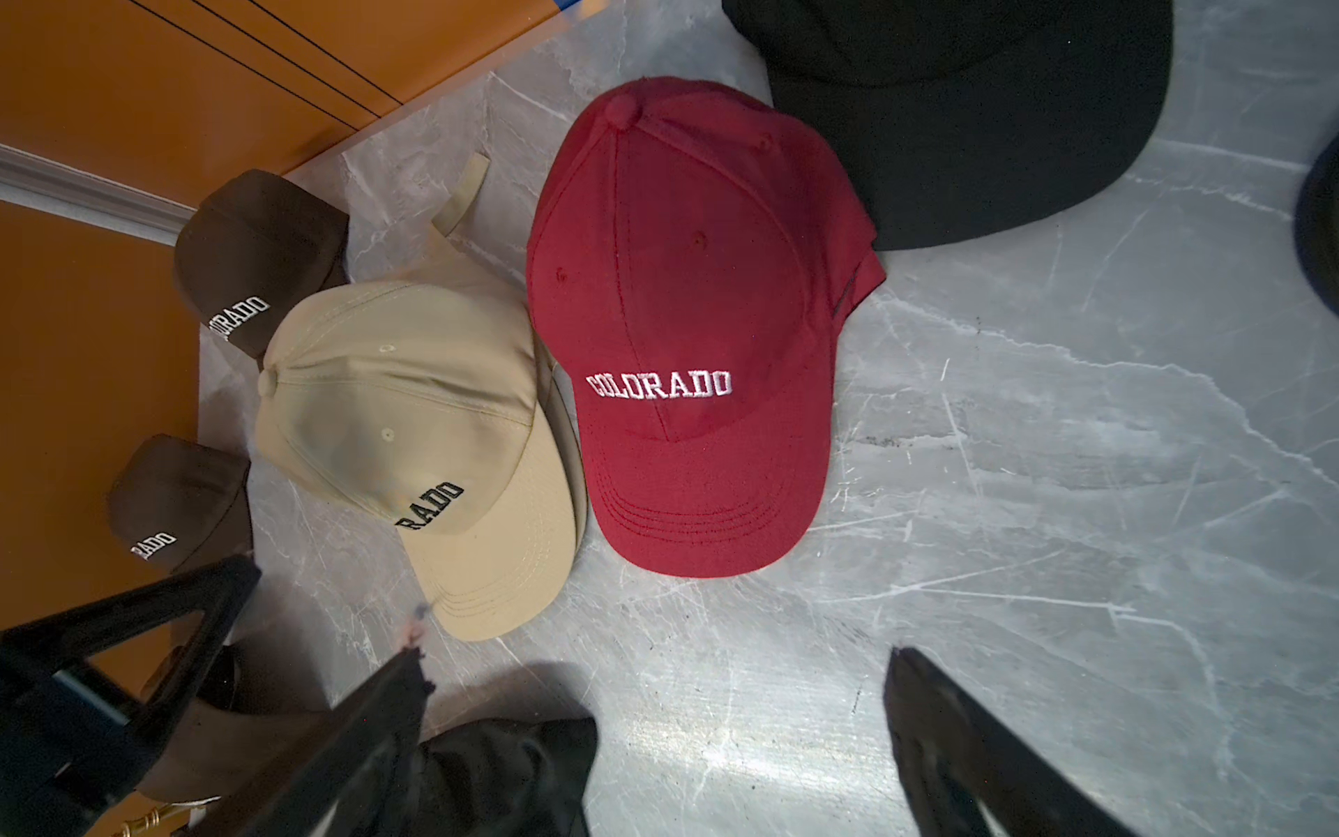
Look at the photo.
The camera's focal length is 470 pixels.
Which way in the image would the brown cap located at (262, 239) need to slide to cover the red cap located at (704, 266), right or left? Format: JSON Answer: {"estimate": "right"}
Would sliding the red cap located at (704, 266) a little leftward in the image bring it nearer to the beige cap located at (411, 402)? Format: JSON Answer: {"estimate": "yes"}
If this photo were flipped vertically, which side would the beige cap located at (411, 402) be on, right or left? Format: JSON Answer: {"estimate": "left"}
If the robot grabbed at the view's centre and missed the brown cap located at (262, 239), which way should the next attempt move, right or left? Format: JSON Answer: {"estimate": "left"}
